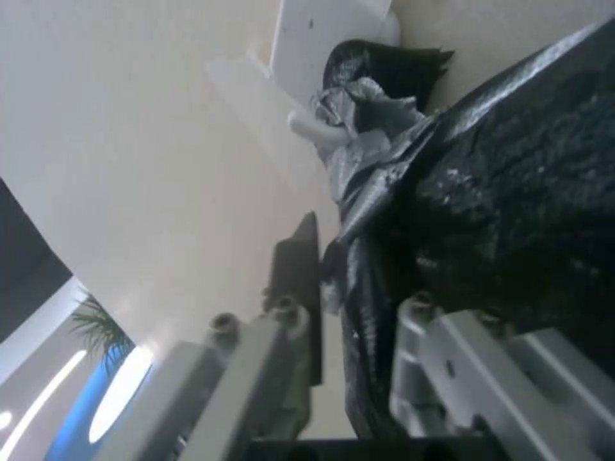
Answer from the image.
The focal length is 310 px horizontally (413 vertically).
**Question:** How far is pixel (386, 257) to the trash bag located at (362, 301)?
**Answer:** 1.4 centimetres

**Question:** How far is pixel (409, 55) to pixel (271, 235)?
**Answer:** 14.9 centimetres

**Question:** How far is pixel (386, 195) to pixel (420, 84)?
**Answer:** 4.3 centimetres

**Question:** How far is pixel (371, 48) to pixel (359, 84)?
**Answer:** 1.1 centimetres

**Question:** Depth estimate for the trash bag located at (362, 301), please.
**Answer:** 10.7 centimetres

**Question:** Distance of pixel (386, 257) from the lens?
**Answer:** 10.4 centimetres

